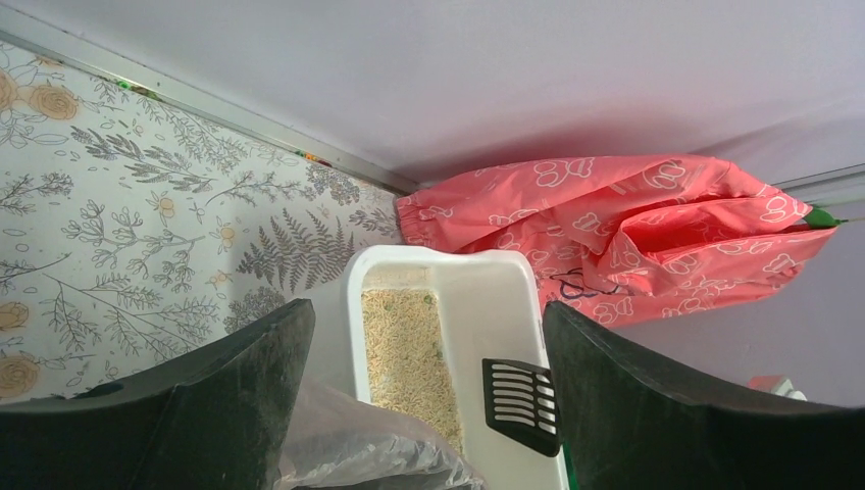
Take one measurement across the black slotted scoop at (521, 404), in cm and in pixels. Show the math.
True size ≈ 9.8 cm
Endpoints: (519, 362), (523, 444)
Apparent size = √((523 − 519)² + (444 − 362)²) = 82 px
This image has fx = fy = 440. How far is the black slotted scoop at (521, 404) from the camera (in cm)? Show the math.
Depth = focal length × true size ÷ apparent size = 440 × 9.8 ÷ 82 = 52.6 cm
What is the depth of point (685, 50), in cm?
40.9
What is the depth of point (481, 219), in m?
0.553
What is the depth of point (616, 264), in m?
0.552
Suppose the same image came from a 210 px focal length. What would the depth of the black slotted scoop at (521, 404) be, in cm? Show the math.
Depth = focal length × true size ÷ apparent size = 210 × 9.8 ÷ 82 = 25.1 cm
